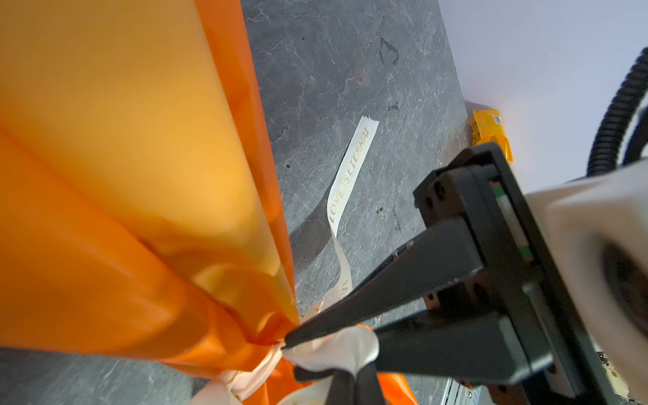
Operator: ok so the point at [470, 281] and the point at [563, 173], which one is further away from the camera in this shot
Robot: Measured from the camera, the farther of the point at [470, 281] and the point at [563, 173] is the point at [563, 173].
Operator: ok so the point at [472, 243] and the point at [585, 45], which one is further away from the camera in this shot
Robot: Measured from the camera, the farther of the point at [472, 243] and the point at [585, 45] is the point at [585, 45].
Operator: ok so the point at [185, 332] and the point at [458, 30], which one is further away from the camera in this shot
Robot: Measured from the camera, the farther of the point at [185, 332] and the point at [458, 30] is the point at [458, 30].
Operator: What distance is the point at [202, 310] from the camera at? I need it in millimeters. A rough figure will do.
Robot: As far as I can tell, the point at [202, 310] is 112 mm from the camera.
